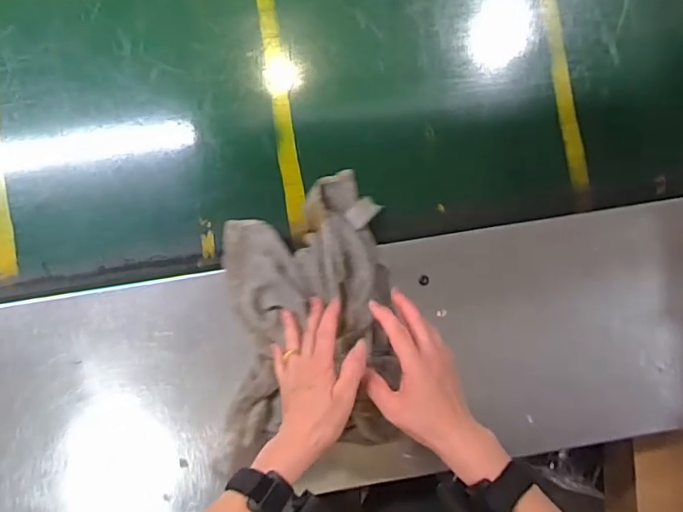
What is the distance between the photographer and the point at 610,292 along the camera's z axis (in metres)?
0.64

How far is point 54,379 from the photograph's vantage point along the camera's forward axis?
58.5 cm

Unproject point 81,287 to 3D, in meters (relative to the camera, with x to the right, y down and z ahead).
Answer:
(-0.300, 0.036, 0.603)

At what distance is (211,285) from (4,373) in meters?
0.25

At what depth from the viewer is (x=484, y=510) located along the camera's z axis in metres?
0.46

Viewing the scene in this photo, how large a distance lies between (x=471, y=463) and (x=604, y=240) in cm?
32.4

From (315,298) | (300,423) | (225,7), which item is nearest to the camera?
(300,423)

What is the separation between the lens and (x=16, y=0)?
612 mm

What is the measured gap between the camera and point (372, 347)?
57.9 centimetres

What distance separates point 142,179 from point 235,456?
33.5cm

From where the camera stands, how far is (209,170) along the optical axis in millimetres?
633

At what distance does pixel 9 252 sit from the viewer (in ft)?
1.99

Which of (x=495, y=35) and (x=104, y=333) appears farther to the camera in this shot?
(x=495, y=35)

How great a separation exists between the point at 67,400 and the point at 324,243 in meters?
0.34

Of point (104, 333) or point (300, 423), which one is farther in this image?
point (104, 333)

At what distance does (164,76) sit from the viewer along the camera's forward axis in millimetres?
623

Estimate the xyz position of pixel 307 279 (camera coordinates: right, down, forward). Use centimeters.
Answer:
(-3.8, 2.6, 58.7)

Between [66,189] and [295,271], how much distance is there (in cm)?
29.2

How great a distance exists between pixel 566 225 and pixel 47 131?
62.9 centimetres

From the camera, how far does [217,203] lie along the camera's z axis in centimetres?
63.1

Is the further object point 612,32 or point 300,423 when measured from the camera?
point 612,32

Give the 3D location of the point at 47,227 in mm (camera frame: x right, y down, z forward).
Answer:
(-347, -34, 614)

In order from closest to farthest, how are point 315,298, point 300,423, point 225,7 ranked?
point 300,423, point 315,298, point 225,7
